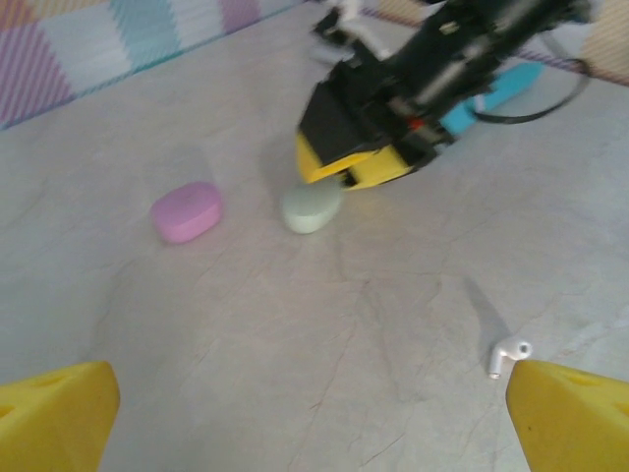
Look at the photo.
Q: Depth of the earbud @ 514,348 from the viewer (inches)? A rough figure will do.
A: approx. 10 in
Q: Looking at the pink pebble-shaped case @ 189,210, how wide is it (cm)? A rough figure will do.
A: approx. 5 cm
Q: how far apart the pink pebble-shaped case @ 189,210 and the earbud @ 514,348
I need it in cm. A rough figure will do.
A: approx. 25 cm
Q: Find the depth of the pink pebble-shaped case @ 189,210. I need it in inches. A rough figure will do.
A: approx. 12 in
